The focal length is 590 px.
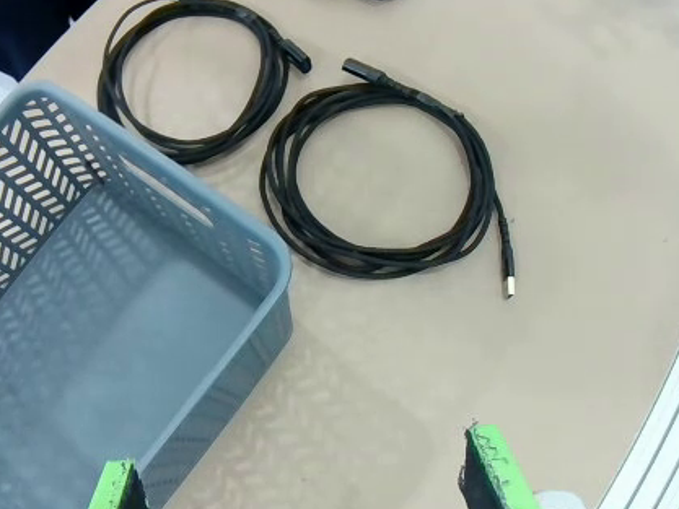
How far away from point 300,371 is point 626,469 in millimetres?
344

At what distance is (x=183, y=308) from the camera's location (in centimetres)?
40.8

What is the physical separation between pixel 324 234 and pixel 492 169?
134 millimetres

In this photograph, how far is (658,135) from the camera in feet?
1.47

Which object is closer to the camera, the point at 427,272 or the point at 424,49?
the point at 427,272

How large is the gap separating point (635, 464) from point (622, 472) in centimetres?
1.7

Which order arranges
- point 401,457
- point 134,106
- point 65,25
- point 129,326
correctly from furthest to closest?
1. point 65,25
2. point 134,106
3. point 129,326
4. point 401,457

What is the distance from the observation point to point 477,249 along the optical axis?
41.9 centimetres

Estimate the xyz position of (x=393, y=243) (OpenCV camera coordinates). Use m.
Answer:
(0.039, -0.008, 0.421)

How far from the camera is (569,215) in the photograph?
0.43 m

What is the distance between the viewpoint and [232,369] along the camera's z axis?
11.42 inches

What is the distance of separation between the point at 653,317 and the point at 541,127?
173mm

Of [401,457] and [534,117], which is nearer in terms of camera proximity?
[401,457]

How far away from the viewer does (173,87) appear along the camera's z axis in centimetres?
47.1

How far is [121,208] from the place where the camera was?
0.43 meters

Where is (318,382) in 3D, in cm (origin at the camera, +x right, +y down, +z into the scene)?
(-1.4, 8.7, 39.1)

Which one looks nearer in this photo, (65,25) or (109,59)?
(109,59)

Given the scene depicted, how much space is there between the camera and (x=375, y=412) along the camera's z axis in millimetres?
384

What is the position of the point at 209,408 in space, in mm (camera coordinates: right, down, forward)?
(-70, 84, 305)

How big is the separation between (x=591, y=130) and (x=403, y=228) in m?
0.18

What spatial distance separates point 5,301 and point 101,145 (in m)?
0.17

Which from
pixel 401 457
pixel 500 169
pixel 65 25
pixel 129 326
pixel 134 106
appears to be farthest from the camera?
pixel 65 25

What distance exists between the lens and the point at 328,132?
45.1 centimetres
